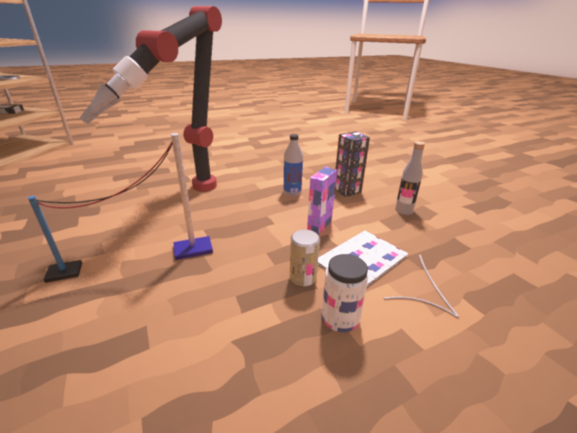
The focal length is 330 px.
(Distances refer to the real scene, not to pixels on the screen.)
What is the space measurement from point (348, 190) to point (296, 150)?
23.9 centimetres

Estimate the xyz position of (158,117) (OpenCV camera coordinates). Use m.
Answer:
(-0.807, -0.615, 2.024)

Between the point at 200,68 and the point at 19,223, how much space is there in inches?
28.28

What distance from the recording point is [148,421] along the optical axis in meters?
0.506

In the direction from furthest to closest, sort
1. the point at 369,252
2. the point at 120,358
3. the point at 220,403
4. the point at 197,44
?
the point at 197,44 > the point at 369,252 > the point at 120,358 > the point at 220,403

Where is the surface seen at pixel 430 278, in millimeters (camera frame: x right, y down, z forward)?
(348, 151, 797)

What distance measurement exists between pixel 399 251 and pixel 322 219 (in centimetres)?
22.8

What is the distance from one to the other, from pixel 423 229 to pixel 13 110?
5.714 ft

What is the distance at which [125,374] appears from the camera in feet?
1.878

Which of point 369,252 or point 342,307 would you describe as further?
point 369,252

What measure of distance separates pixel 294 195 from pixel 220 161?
451 mm

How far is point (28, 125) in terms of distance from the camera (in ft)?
5.989

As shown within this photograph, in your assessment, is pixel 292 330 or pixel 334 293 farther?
pixel 292 330

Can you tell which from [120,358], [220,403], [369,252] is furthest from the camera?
[369,252]

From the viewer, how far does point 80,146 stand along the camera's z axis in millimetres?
1546

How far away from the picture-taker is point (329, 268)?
0.609 metres

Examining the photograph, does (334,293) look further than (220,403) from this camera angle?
Yes

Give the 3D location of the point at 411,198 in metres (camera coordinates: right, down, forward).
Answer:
(0.390, -0.058, 1.034)

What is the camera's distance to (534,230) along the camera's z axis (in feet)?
3.277

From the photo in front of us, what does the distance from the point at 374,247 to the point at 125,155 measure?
3.863 ft

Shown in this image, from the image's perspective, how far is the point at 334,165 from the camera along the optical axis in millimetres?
1411

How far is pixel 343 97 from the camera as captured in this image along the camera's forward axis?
2.671m

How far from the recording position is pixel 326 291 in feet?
2.069
